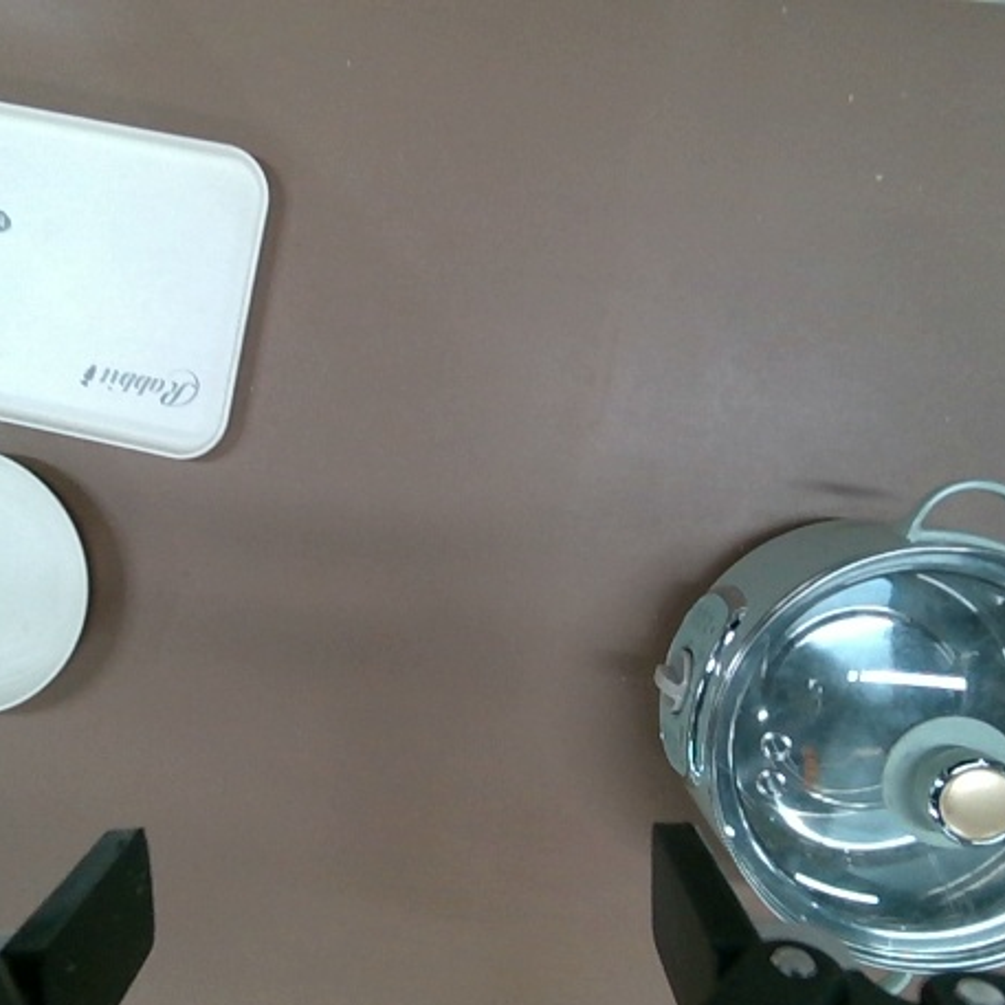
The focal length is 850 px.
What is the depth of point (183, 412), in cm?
61.3
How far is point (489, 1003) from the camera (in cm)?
63.5
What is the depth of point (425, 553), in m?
0.610
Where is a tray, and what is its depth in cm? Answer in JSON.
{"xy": [45, 269], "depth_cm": 61.3}
